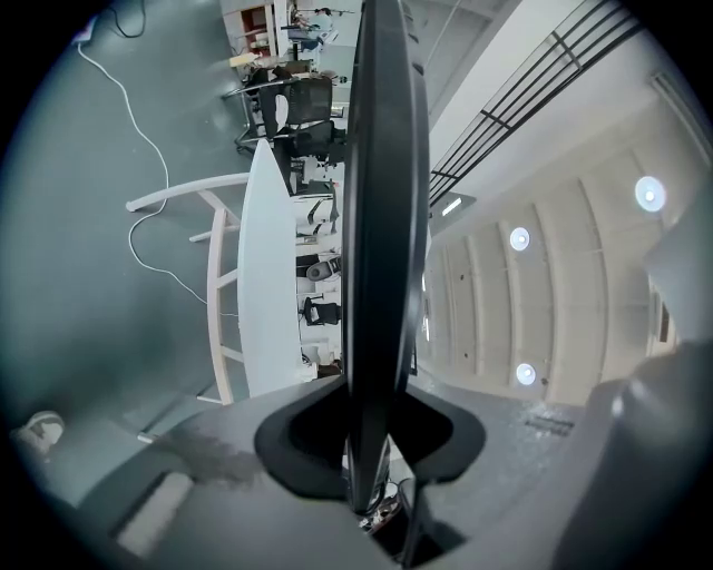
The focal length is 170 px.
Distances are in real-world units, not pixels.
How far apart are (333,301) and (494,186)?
465.3 centimetres

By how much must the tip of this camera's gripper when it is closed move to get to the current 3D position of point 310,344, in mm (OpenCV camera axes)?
(-1031, 1077, 3126)

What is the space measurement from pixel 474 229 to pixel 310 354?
631.6cm

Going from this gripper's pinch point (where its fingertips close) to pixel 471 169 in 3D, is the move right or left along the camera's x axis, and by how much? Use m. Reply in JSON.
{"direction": "right", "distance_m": 2.155}

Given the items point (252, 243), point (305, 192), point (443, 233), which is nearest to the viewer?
point (252, 243)

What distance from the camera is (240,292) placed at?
0.327 meters

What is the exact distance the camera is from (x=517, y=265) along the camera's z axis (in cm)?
385.3

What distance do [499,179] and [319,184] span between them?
3.866m

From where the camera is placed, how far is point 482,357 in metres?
4.932

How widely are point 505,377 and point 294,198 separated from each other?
7.347 m

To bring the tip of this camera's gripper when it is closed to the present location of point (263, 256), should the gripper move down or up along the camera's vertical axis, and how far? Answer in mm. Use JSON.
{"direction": "up", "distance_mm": 152}

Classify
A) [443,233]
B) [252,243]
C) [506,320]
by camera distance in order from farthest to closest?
1. [443,233]
2. [506,320]
3. [252,243]

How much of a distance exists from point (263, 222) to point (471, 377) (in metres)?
7.493

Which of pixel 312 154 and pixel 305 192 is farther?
pixel 305 192

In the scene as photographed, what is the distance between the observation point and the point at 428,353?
25.329ft

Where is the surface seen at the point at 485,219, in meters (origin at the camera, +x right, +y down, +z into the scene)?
(3.875, -2.160, 4.337)

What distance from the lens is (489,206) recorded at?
12.134 feet

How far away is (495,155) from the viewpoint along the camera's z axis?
215.2 centimetres

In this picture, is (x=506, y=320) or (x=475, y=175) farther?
(x=506, y=320)

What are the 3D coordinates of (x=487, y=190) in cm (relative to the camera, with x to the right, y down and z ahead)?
(306.8, -238.5, 317.1)

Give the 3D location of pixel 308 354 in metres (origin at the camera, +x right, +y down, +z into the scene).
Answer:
(-1.098, 1.372, 3.286)

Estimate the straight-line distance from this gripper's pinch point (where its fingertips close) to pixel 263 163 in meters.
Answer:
0.626

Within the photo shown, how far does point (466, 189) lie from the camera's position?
3.295 m

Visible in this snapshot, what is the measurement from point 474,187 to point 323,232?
367.0 centimetres

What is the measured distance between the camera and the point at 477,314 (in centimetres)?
529.4

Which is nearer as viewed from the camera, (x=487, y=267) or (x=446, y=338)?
(x=487, y=267)

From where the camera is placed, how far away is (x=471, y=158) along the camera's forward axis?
7.590 feet
